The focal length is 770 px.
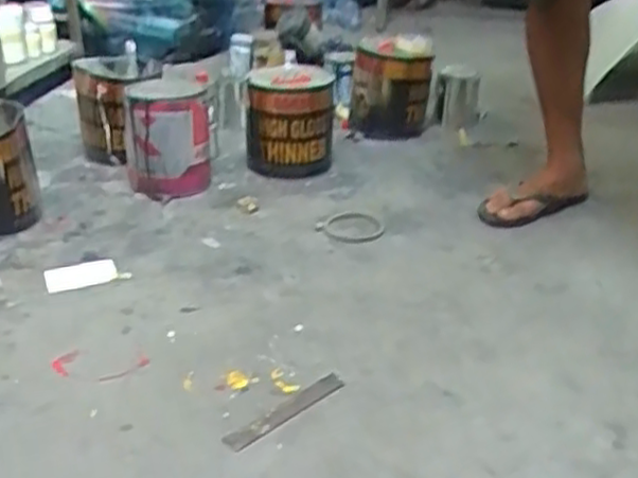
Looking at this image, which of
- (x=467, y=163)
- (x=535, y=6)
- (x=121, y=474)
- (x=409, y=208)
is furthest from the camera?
(x=467, y=163)

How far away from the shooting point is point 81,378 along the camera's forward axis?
99.8cm

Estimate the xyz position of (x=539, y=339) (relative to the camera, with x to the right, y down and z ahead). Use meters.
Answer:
(0.293, 0.133, 1.027)

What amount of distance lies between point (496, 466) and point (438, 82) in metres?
1.135

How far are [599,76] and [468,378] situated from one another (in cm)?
122.6

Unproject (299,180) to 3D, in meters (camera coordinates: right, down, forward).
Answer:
(-0.039, -0.115, 1.524)

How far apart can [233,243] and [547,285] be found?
513 millimetres

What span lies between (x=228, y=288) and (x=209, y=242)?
6.14 inches

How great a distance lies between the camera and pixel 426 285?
3.612 ft

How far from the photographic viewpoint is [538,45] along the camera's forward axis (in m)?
1.317

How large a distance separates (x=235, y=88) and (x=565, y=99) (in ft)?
2.242

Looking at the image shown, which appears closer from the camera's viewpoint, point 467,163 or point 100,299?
point 100,299

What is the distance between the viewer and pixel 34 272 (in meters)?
1.270

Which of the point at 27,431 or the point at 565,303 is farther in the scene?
the point at 565,303

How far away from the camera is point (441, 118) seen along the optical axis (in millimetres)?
1842

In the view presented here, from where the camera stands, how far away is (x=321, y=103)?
1.527 meters

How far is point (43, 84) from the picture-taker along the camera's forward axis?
6.533 ft

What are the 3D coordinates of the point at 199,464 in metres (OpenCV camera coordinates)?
(-0.131, 0.249, 0.844)

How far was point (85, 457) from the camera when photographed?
0.862 m

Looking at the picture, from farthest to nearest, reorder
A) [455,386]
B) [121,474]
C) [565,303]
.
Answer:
[565,303] → [455,386] → [121,474]

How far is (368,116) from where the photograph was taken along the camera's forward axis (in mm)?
1747

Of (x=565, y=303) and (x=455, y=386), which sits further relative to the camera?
(x=565, y=303)

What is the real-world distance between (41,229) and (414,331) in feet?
2.409
